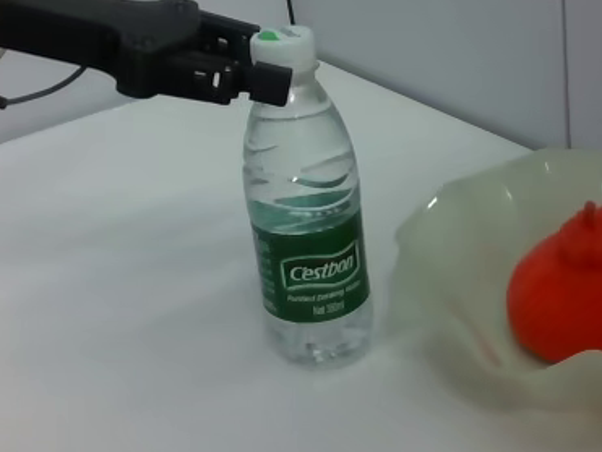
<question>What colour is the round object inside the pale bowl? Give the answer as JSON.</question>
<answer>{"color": "red"}</answer>
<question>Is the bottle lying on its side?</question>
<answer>No, it's upright.</answer>
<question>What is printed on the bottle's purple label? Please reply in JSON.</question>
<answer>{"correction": "the label is not purple, it is green", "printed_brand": "C'estbon"}</answer>
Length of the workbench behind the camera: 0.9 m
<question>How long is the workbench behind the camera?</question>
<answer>The workbench behind the camera is 0.9 m long.</answer>
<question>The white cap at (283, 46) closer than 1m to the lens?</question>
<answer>yes</answer>
